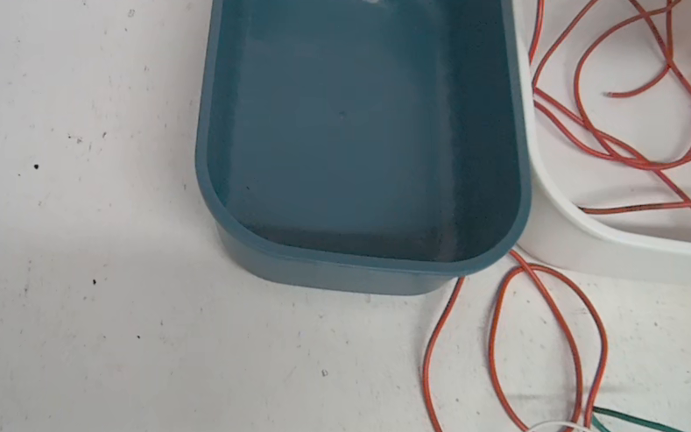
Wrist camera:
> Distance from the surface at (366, 117) to the surface at (614, 262)? I need it in cm. Answer in JSON.
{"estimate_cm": 16.3}
> Distance from the surface at (438, 152) to the surface at (467, 335)? I need it in cm. Answer in JSON.
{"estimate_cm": 11.3}
> Distance from the surface at (579, 331) to the surface at (386, 351)? I need it in cm. Answer in JSON.
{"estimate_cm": 11.6}
